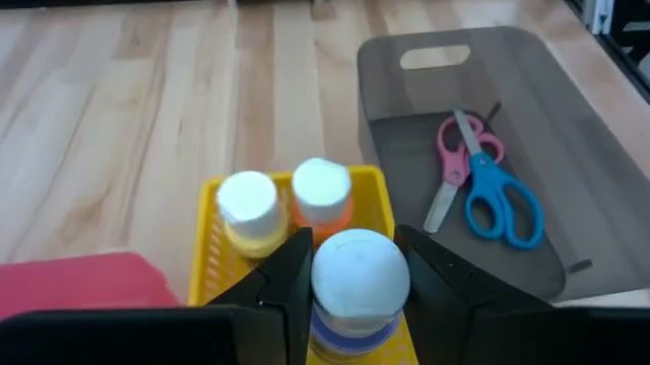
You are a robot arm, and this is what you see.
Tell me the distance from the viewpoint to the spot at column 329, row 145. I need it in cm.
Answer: 29.3 cm
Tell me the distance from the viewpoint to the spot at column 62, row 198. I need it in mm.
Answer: 265 mm
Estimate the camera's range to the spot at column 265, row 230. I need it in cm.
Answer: 15.7 cm
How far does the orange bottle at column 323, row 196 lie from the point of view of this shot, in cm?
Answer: 14.9 cm
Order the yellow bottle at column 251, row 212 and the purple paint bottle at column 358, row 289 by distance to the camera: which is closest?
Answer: The purple paint bottle
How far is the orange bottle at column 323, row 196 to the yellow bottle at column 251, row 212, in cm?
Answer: 3.3 cm
